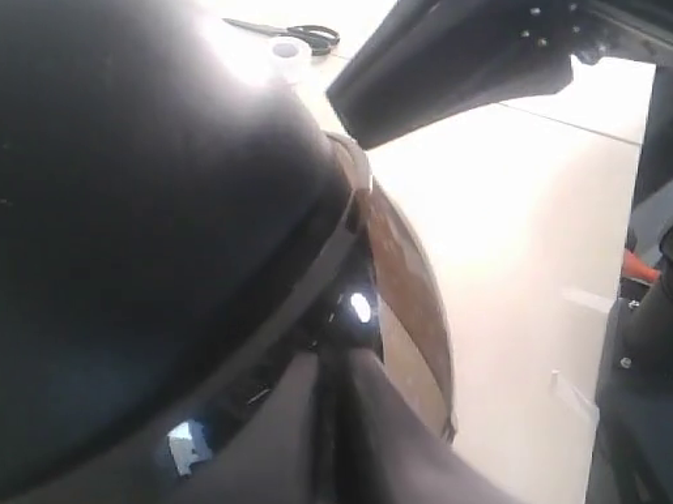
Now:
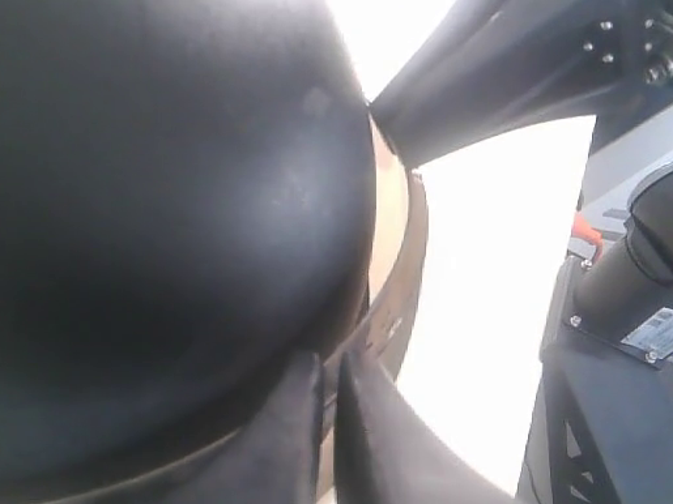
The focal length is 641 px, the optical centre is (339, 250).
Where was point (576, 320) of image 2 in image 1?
[627, 362]
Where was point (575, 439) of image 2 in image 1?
[644, 485]
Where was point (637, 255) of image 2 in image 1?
[671, 293]
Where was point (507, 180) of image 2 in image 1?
[550, 230]
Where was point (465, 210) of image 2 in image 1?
[509, 263]
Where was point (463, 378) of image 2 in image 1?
[516, 426]
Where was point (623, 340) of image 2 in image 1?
out of view
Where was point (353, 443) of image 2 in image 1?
on the gripper
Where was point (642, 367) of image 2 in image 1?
out of view
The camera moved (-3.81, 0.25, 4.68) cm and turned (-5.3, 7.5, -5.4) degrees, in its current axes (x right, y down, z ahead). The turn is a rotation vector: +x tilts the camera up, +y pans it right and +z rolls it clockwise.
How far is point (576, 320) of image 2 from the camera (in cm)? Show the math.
In image 1: (627, 362)
Lens distortion: small
Corrected for the turn = (627, 362) rotated by (5.3, -7.5, 5.4) degrees = (520, 319)
Disparity in x = 520 - 576 = -56 px
Pixels from centre = 520 - 339 = 181 px
Depth = (focal length * move right - pixels from centre * move ahead) / disparity = (641 * (-3.81) - 181 * 4.68) / (-56) = (-2442.21 - 847.08) / (-56) = -3289.29 / (-56) = 58.7 cm
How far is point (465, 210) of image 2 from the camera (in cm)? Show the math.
In image 1: (509, 263)
Lens distortion: small
Corrected for the turn = (509, 263) rotated by (5.3, -7.5, 5.4) degrees = (423, 216)
Disparity in x = 423 - 465 = -42 px
Pixels from centre = 423 - 339 = 84 px
Depth = (focal length * move right - pixels from centre * move ahead) / disparity = (641 * (-3.81) - 84 * 4.68) / (-42) = (-2442.21 - 393.12) / (-42) = -2835.33 / (-42) = 67.5 cm
